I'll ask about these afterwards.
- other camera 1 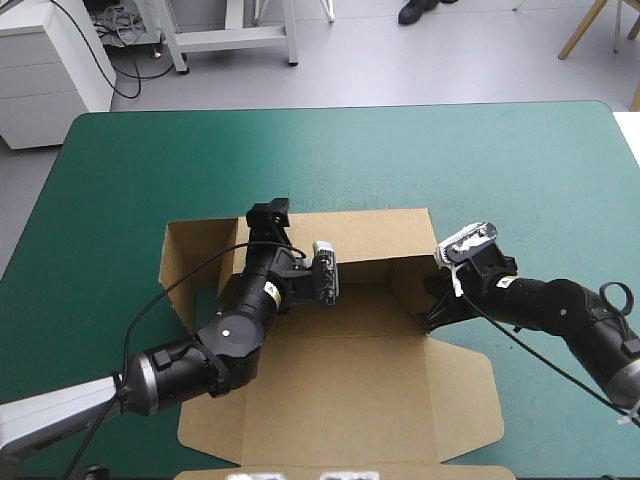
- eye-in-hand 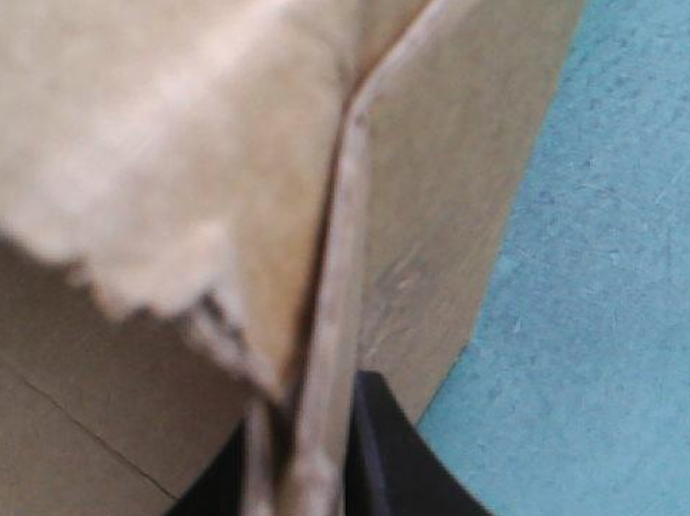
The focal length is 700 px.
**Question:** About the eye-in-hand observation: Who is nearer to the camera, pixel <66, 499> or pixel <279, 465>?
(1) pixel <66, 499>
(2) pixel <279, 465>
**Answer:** (2)

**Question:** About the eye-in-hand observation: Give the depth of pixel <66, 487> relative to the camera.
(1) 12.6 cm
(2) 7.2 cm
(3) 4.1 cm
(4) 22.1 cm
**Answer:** (4)

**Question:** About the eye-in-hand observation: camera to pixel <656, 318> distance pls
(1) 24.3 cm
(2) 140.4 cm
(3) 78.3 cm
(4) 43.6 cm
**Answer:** (1)

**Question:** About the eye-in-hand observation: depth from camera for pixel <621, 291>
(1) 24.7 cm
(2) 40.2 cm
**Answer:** (1)

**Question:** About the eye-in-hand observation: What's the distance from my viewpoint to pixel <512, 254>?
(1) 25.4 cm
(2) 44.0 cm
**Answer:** (1)

